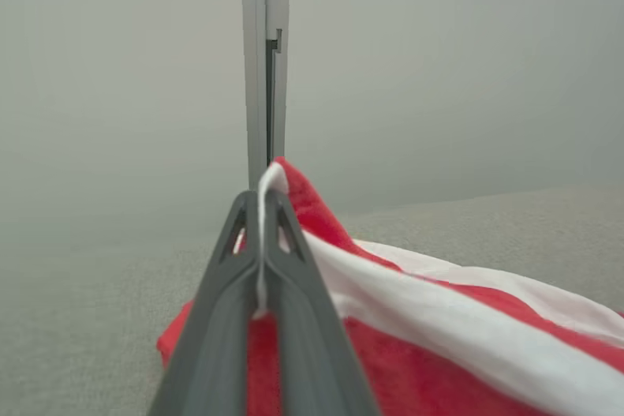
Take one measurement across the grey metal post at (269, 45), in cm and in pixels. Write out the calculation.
Actual size ~ 6.4 cm
Edge pixels: (243, 45), (286, 45)
Size in the image = 286 - 243 = 43 px
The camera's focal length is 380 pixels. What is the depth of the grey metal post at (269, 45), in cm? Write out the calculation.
Distance from the camera = focal length * actual size / size in the image = 380 * 6.4 / 43 = 56.6 cm
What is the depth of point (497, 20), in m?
0.602
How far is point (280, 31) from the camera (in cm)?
54.9
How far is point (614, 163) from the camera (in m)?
0.795
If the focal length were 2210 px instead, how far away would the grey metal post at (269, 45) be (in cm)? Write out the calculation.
Distance from the camera = focal length * actual size / size in the image = 2210 * 6.4 / 43 = 328.9 cm
